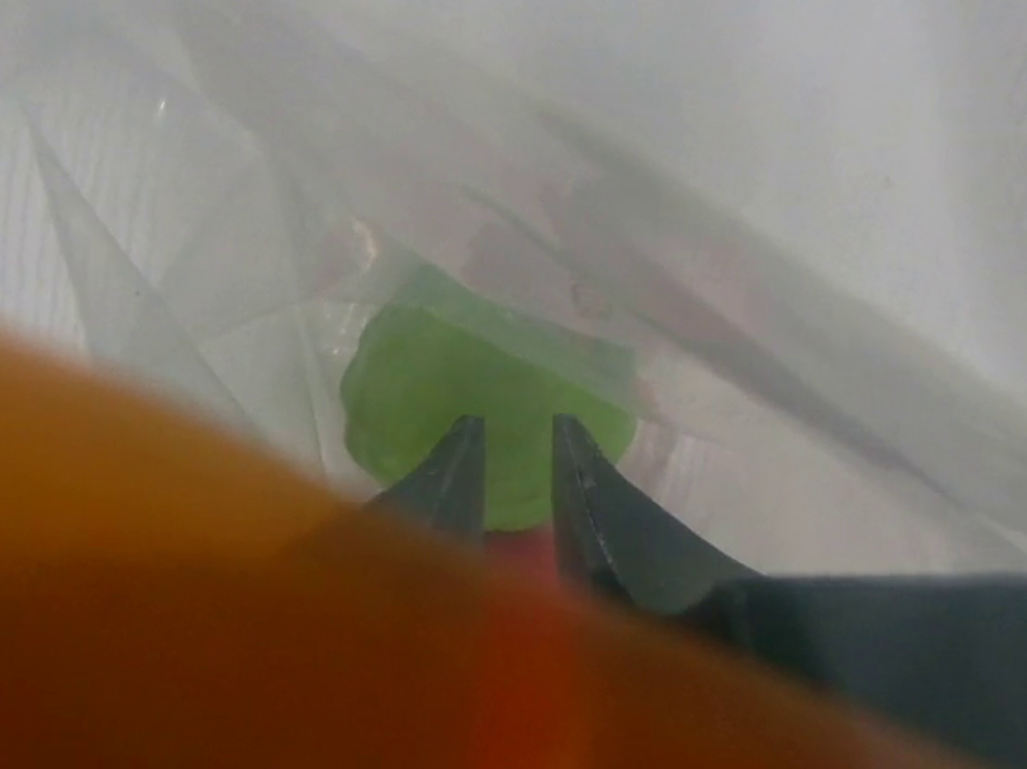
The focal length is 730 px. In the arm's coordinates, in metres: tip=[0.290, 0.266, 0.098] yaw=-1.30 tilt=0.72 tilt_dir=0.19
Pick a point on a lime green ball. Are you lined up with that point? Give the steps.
Lime green ball: at (442, 356)
Going straight down, the gripper lands at: (500, 361)
Gap right in the picture ≈ -0.017 m
Gap up in the picture ≈ 0.002 m
Picture right, in the arm's axes = (cos(yaw), sin(yaw)) = (cos(-1.30), sin(-1.30)) = (0.267, -0.964)
Picture up, in the arm's axes = (-sin(yaw), cos(yaw)) = (0.964, 0.267)
Move = gap right × picture right + gap up × picture up = -0.017 × (0.267, -0.964) + 0.002 × (0.964, 0.267) = (-0.003, 0.017) m
Target = tip + move = (0.290, 0.266) + (-0.003, 0.017) = (0.287, 0.283) m
Length of the move = √((-0.003)² + 0.017²) = 0.017 m
Lined up (within 0.02 m)? 0.017 < 0.02, so yes
